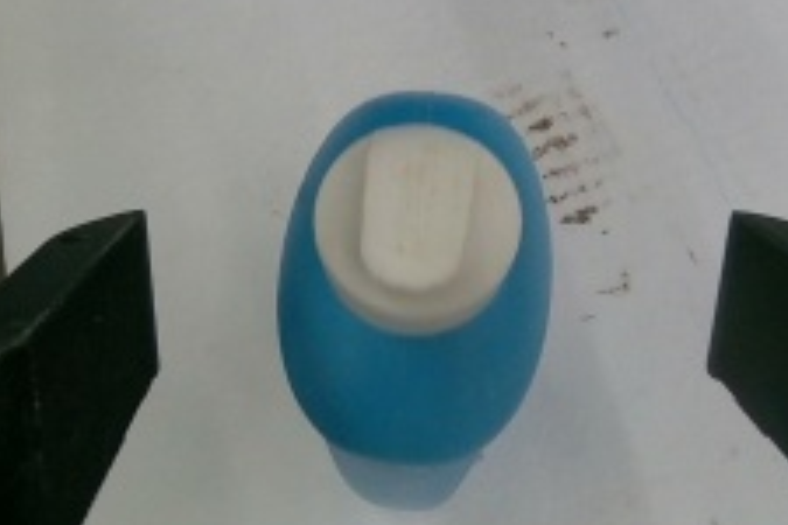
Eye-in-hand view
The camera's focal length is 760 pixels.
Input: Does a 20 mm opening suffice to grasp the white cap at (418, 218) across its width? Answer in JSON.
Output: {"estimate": false}
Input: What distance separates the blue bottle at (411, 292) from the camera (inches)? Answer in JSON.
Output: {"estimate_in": 4.7}
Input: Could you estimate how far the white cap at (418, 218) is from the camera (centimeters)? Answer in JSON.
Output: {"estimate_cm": 12.1}
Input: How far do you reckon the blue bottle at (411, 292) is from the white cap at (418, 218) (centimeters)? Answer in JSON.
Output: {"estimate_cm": 1.2}
